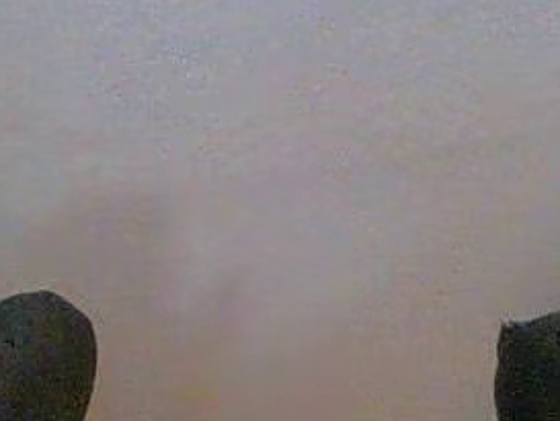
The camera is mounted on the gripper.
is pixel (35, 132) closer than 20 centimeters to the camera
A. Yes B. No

B

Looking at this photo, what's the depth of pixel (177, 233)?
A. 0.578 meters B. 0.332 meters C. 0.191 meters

B

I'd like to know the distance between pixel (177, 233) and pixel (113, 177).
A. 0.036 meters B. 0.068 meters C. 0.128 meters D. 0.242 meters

A

